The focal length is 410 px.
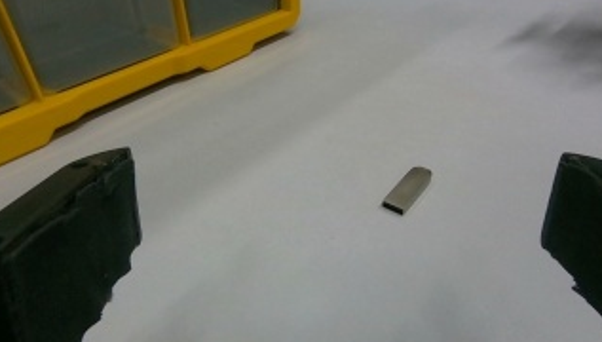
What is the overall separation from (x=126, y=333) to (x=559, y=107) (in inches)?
11.83

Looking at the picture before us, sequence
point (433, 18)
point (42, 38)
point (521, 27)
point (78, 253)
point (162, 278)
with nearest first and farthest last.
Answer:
point (78, 253) → point (162, 278) → point (42, 38) → point (521, 27) → point (433, 18)

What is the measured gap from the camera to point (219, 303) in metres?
0.172

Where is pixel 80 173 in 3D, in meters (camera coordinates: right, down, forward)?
(-0.040, 0.000, 0.075)

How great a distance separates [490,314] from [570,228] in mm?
91

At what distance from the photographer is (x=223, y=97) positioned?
12.52 inches

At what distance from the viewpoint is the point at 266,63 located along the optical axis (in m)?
0.370

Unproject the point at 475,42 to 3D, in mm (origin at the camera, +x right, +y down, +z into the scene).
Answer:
(168, -123, 389)

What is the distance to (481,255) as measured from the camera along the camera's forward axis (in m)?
0.186

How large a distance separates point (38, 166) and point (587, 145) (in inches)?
13.33

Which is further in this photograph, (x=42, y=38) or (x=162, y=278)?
(x=42, y=38)

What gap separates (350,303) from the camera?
0.556ft

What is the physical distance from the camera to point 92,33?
0.279 m

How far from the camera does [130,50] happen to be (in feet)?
1.002

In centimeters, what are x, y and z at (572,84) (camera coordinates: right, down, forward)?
(21.1, -6.7, 31.5)

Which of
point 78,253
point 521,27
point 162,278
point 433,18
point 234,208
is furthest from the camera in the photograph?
point 433,18

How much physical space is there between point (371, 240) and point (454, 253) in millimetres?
38

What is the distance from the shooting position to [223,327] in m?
0.163

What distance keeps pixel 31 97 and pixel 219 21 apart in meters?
0.163

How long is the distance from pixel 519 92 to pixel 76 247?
1.053 feet

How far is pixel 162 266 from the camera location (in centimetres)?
18.8

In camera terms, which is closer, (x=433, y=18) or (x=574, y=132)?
(x=574, y=132)

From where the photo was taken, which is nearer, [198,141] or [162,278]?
[162,278]
